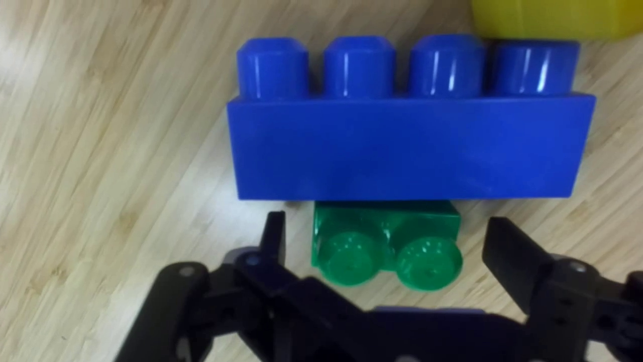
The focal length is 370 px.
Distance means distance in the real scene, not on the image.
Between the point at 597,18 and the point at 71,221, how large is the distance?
210mm

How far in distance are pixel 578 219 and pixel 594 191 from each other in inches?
0.59

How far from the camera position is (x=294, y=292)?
9.3 cm

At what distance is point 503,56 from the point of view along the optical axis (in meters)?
0.13

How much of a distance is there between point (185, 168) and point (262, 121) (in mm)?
59

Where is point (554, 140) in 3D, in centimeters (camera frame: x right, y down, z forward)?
(8.1, -1.5, 12.7)

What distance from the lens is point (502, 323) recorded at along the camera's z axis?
0.304 feet

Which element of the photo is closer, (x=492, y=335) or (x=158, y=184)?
(x=492, y=335)

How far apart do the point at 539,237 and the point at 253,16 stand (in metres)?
0.16

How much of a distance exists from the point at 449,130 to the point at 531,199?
74 millimetres

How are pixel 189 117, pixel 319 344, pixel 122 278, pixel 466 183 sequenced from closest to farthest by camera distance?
pixel 319 344 < pixel 466 183 < pixel 189 117 < pixel 122 278

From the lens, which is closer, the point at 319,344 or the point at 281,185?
the point at 319,344

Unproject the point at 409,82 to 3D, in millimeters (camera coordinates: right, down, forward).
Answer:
(32, -36, 133)

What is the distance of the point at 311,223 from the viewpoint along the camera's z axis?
0.17 metres

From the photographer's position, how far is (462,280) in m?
0.19

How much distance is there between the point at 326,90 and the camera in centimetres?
13.0

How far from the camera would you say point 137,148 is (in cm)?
16.2

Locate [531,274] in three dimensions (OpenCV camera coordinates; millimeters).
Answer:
(73, 32, 128)

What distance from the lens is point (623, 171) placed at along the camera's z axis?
165 mm

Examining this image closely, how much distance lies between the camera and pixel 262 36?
0.470 ft

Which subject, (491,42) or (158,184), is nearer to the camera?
(491,42)

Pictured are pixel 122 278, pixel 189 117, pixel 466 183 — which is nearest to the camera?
pixel 466 183

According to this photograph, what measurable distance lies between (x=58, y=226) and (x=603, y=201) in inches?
10.13
